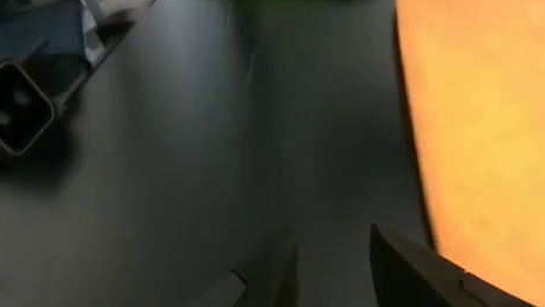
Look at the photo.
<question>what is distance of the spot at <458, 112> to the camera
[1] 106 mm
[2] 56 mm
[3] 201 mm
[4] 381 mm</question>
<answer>3</answer>
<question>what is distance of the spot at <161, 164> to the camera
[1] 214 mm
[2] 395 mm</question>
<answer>1</answer>
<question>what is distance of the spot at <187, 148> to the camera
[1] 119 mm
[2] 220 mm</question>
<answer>2</answer>
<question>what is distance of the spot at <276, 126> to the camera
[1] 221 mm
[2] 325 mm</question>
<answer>1</answer>
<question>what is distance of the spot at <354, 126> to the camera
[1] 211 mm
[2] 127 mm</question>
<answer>1</answer>
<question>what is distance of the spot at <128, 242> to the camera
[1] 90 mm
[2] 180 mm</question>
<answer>2</answer>
